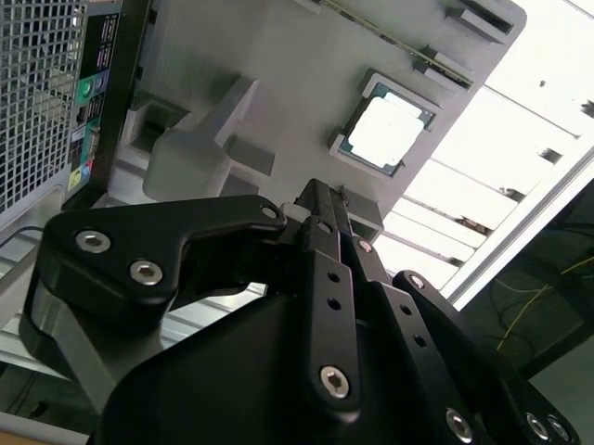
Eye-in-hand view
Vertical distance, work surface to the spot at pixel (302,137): 0 mm
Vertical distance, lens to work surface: 272 mm
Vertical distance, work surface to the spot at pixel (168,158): 139 mm
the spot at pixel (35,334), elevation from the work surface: 220 mm
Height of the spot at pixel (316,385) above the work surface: 236 mm
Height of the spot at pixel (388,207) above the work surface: 0 mm
